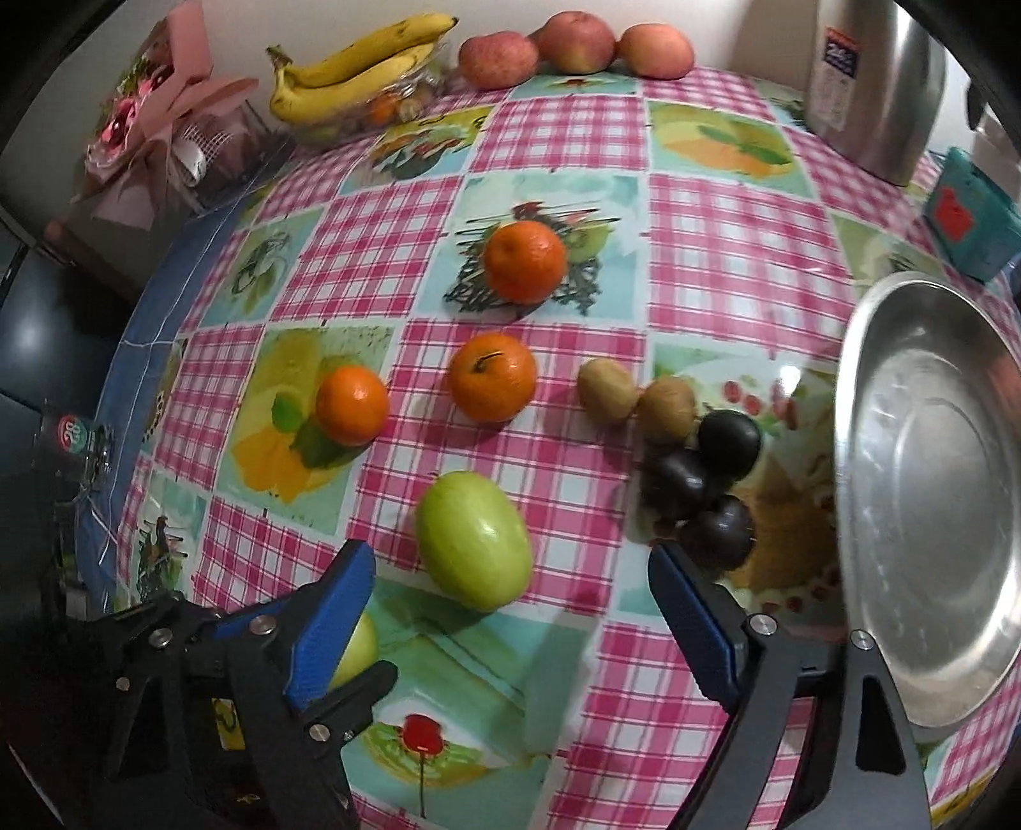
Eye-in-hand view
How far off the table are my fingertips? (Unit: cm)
2.3 cm

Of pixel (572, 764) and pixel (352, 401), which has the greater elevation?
Pixel (352, 401)

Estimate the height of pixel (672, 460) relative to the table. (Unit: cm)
1.8 cm

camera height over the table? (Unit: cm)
15.4 cm

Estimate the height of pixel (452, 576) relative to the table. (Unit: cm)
3.2 cm

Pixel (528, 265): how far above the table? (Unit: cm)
2.7 cm

